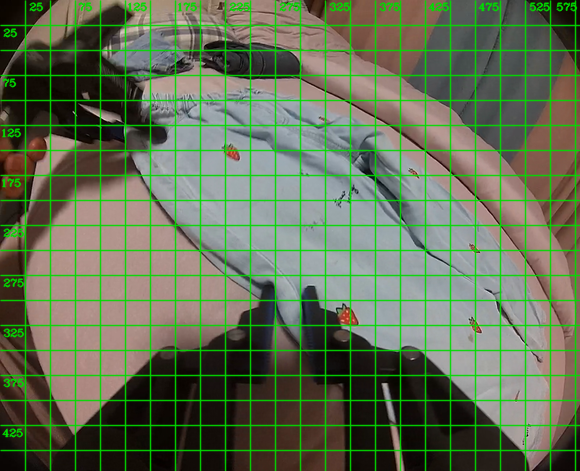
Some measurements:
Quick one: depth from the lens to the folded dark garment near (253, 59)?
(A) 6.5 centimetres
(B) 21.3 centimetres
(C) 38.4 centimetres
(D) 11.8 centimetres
C
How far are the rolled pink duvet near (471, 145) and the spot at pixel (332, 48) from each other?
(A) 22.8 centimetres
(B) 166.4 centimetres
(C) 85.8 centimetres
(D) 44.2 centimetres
C
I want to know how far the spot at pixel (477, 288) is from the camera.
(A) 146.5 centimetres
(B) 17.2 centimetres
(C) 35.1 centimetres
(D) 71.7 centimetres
B
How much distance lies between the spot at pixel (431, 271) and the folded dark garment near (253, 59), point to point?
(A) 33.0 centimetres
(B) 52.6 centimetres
B
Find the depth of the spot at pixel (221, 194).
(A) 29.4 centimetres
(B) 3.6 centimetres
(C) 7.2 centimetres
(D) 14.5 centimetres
D
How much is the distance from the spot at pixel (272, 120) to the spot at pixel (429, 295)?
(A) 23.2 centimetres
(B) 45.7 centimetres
A
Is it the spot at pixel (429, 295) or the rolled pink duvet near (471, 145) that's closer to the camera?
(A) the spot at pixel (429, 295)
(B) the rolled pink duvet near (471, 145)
A
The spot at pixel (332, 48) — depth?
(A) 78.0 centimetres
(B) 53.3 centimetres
A
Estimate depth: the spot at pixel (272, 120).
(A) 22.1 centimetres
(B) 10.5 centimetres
A
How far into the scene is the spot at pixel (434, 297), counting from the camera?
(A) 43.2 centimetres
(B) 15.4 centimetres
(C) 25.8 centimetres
B
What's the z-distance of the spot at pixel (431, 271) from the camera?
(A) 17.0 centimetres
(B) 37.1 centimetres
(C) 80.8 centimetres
A
